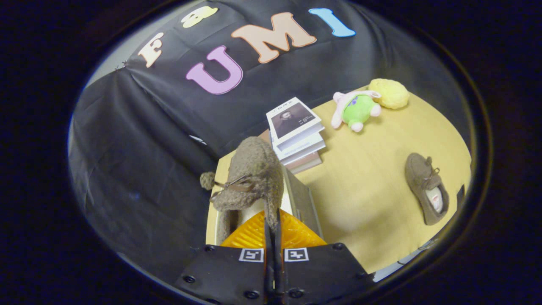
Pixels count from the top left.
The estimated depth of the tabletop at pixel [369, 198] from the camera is 27cm.
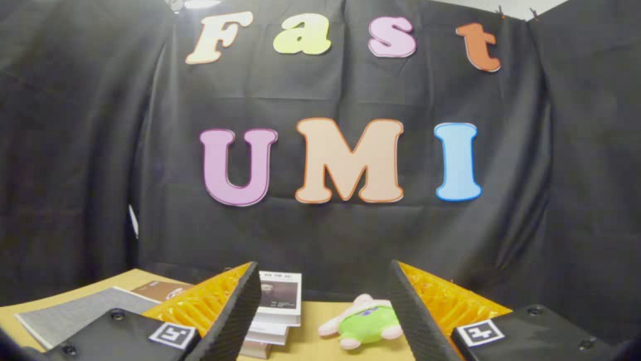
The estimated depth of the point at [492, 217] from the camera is 81cm.
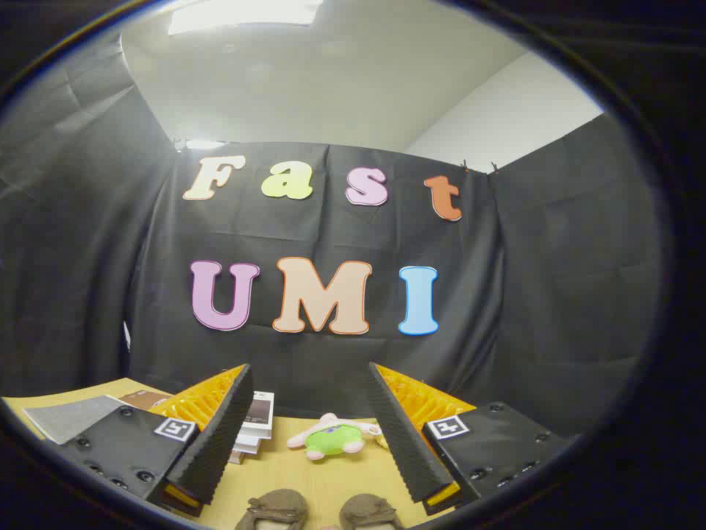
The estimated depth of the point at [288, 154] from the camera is 105cm.
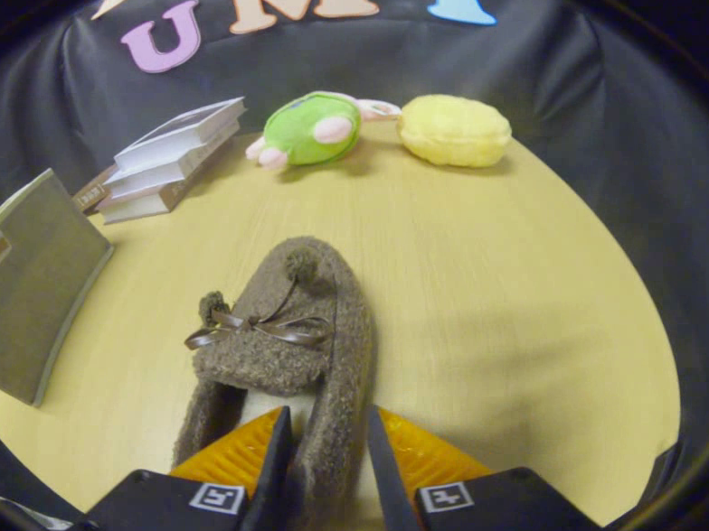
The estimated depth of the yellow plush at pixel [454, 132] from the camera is 34cm.
